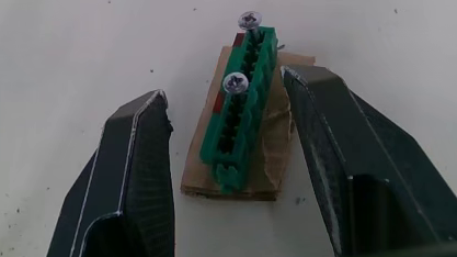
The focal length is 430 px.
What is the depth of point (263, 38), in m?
0.109
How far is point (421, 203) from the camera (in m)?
0.060
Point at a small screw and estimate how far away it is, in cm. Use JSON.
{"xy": [235, 84], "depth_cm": 10.0}
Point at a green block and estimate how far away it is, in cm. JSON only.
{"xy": [230, 140], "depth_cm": 9.2}
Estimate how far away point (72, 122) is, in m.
0.129
